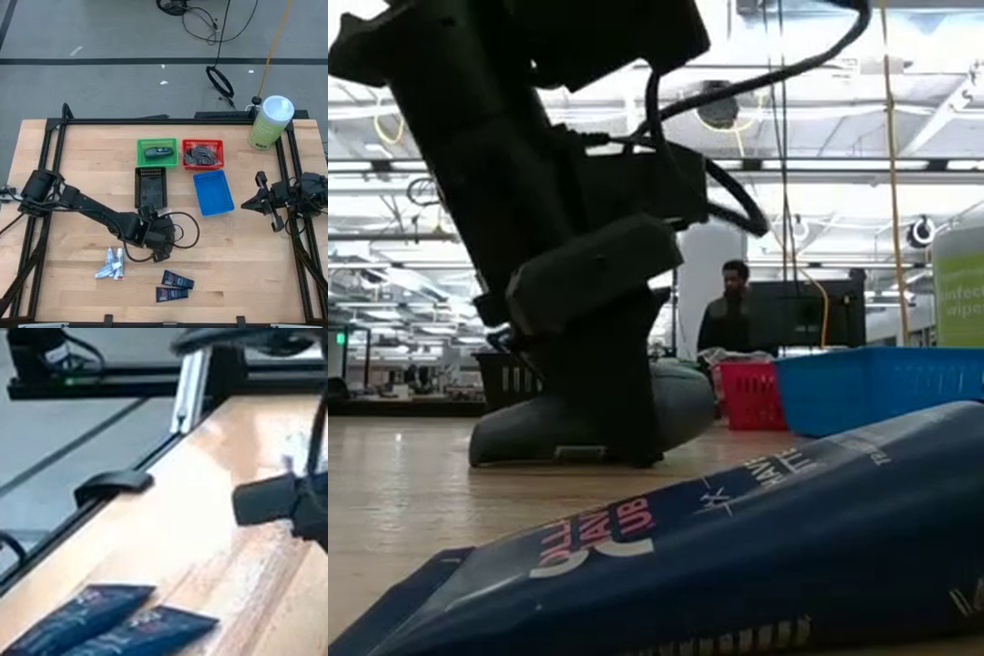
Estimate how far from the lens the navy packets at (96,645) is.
15.7 inches
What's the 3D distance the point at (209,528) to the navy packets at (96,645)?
6.6 inches
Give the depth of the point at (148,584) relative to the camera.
18.7 inches
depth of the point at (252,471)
24.6 inches
